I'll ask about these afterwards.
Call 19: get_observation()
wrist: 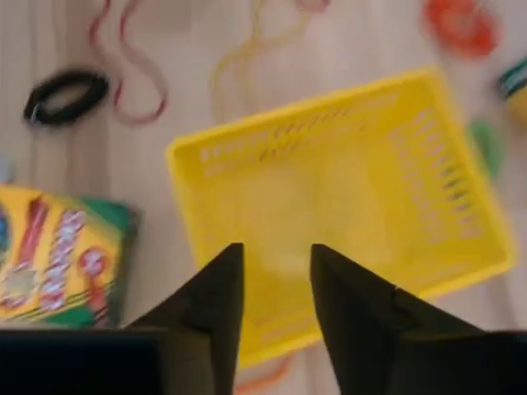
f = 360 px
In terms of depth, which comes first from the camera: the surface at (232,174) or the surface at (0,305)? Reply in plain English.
The surface at (0,305) is closer.

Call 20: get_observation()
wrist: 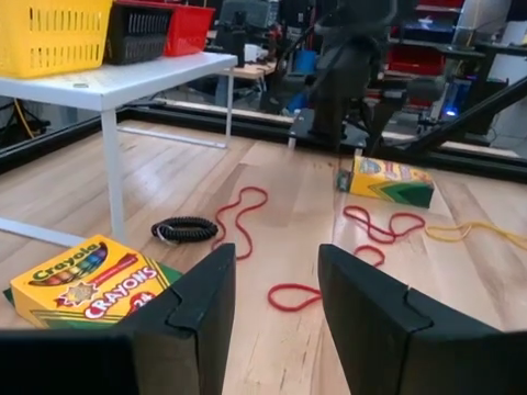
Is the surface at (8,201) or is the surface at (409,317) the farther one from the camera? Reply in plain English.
The surface at (8,201), it's more distant.

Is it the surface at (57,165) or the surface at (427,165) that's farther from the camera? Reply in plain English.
The surface at (427,165) sits farther back.

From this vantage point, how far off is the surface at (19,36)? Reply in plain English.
Roughly 227 mm.

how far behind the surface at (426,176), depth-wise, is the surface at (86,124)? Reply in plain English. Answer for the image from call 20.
About 74 mm.

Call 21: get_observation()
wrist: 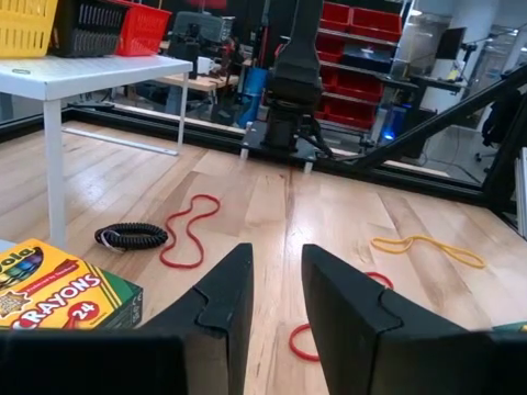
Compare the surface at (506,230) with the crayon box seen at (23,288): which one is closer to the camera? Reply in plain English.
the crayon box seen at (23,288)

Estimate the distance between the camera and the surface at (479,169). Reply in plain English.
Roughly 3846 mm.

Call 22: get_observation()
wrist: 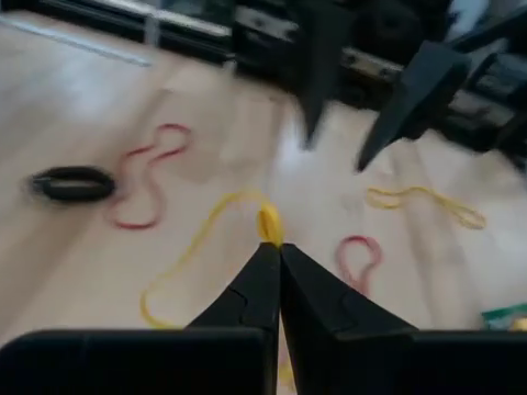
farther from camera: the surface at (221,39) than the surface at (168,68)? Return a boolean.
true

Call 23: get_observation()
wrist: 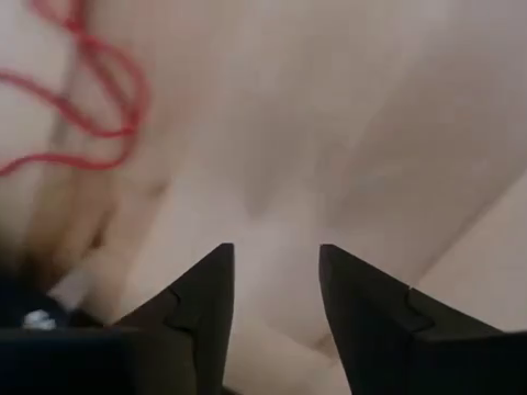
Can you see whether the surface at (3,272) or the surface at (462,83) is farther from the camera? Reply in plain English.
I'd go with the surface at (3,272).

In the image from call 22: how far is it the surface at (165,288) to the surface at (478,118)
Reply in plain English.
About 216 mm, straight-line.

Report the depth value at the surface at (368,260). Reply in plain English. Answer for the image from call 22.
Around 279 mm.

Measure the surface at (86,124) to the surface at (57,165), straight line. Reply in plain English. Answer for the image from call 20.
Close to 122 mm.

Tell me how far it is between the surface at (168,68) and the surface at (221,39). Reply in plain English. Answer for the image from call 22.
Around 125 mm, point to point.

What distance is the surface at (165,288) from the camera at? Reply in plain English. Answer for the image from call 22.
Maybe 213 mm.

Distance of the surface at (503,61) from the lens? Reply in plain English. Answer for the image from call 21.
3971 mm or so.

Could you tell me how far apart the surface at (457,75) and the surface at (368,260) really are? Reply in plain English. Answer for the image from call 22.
Looks like 146 mm.

